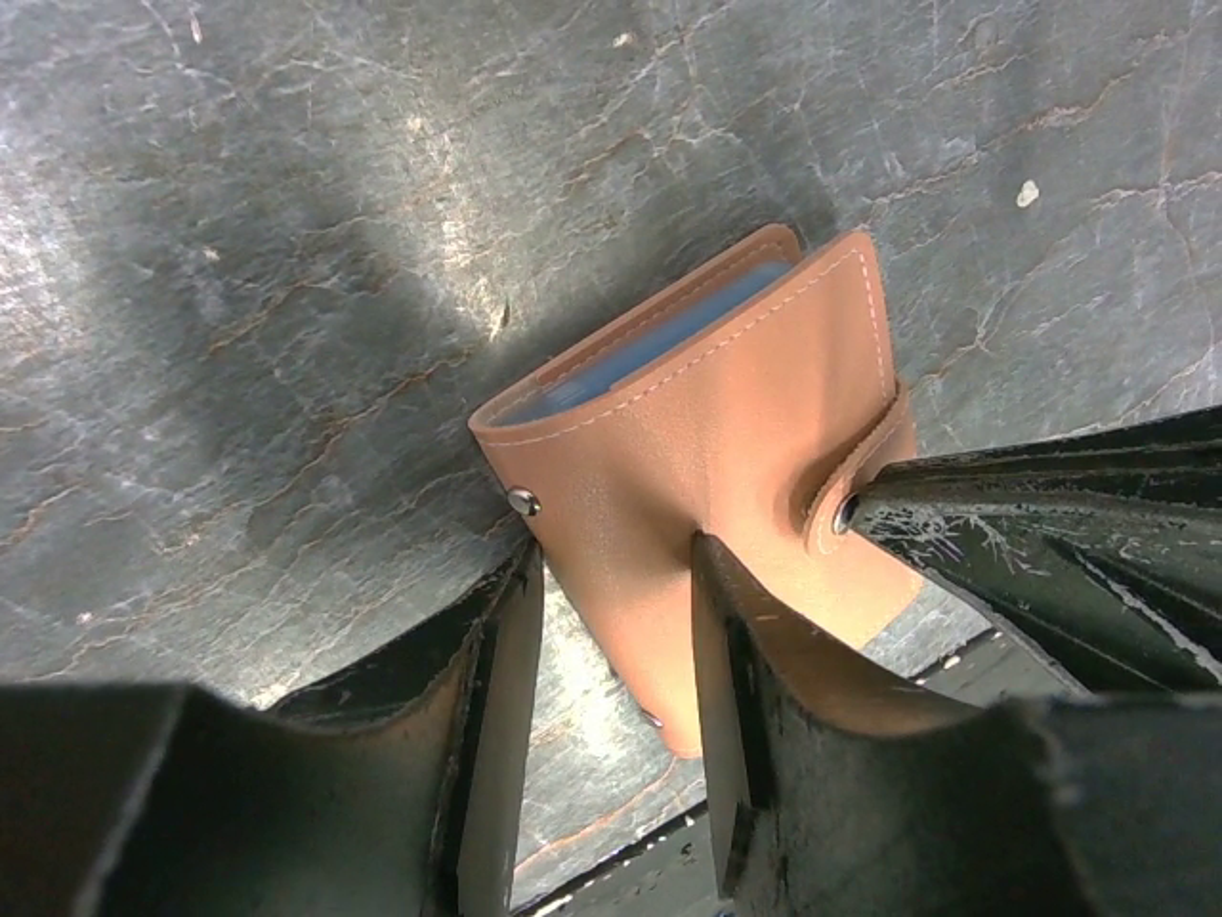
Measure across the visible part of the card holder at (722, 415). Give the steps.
Physical size ~ 8.1 cm
Edges: (567, 593), (898, 384)
Apparent size = sqrt((898 - 567)**2 + (593 - 384)**2) = 391 px
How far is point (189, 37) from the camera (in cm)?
9.3
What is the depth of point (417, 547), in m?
0.139
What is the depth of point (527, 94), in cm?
11.4
